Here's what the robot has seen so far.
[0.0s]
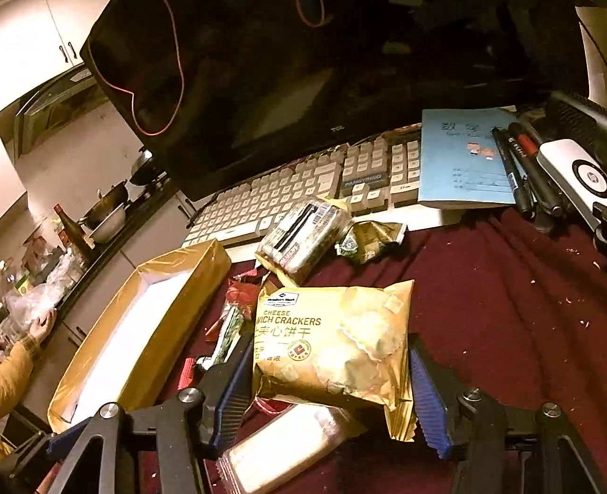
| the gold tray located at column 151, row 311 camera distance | 0.391 m |
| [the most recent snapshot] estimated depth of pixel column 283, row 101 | 0.367 m |
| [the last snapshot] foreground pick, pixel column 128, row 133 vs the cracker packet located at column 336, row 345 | The cracker packet located at column 336, row 345 |
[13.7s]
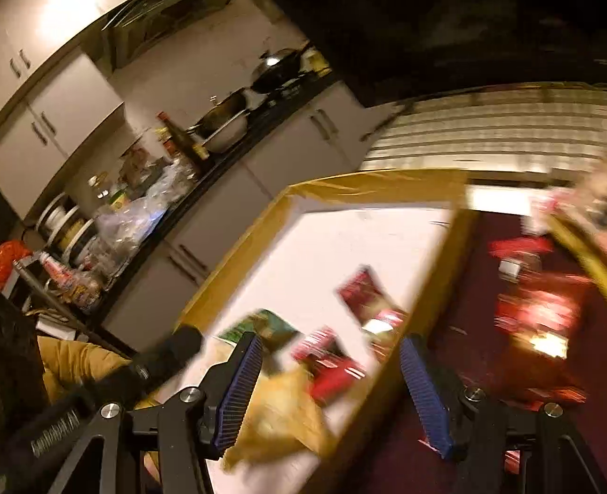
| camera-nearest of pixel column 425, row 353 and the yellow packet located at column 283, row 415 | Pixel column 425, row 353 |
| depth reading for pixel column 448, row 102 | 0.273 m |
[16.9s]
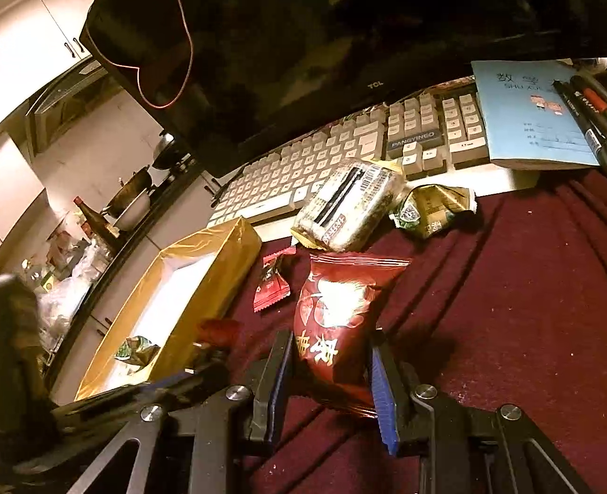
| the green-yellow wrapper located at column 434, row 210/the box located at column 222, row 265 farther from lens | The box |
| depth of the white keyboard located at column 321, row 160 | 0.324 m |
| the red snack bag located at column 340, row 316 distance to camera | 0.106 m |
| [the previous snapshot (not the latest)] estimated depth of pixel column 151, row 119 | 1.227 m |
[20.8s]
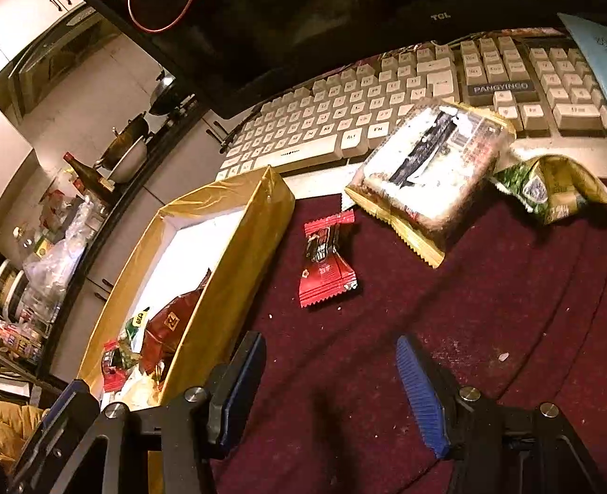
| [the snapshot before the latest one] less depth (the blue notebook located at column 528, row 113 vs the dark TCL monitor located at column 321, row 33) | The blue notebook |
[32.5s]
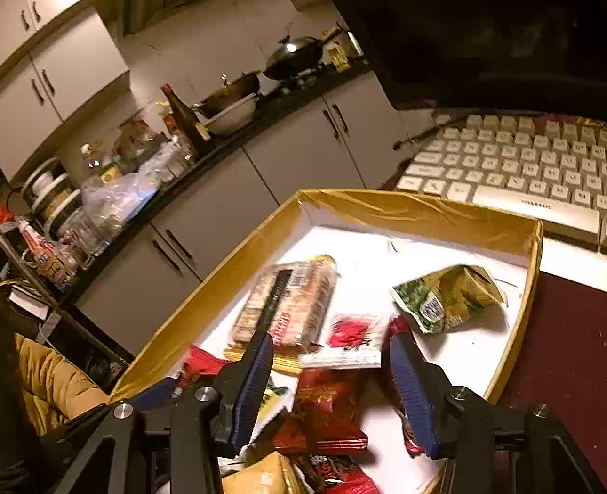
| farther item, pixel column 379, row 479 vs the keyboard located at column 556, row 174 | The keyboard located at column 556, row 174 |
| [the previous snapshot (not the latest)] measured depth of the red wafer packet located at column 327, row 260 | 0.170 m |
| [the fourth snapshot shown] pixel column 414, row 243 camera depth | 0.152 m |
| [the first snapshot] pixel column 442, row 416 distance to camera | 0.062 m |
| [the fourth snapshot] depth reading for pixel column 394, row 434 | 0.102 m |
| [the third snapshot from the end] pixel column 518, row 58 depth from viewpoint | 0.197 m |
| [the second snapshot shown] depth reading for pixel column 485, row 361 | 0.130 m |
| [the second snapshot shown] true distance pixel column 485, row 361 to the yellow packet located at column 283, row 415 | 0.123 m |
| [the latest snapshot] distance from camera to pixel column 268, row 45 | 1.322 m |
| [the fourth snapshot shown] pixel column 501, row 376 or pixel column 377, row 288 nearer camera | Pixel column 501, row 376 |
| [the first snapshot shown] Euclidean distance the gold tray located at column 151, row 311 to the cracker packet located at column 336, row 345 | 0.387 m |
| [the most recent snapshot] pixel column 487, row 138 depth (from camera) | 0.214 m |
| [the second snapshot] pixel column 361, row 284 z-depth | 0.225 m |
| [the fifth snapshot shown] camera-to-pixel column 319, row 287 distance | 0.210 m |
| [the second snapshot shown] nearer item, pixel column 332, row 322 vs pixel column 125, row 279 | Pixel column 332, row 322 |
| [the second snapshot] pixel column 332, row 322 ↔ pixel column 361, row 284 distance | 0.038 m |
